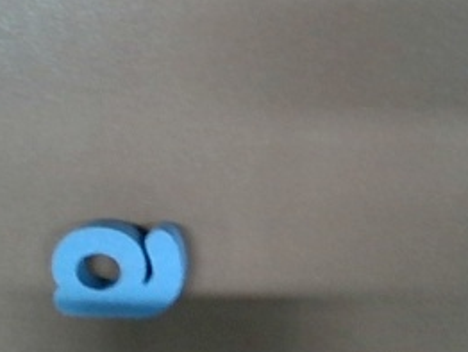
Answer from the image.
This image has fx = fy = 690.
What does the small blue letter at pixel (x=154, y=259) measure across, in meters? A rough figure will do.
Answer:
Around 0.04 m across.
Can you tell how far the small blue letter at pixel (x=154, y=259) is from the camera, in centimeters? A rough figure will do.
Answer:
I'd say 18 cm.
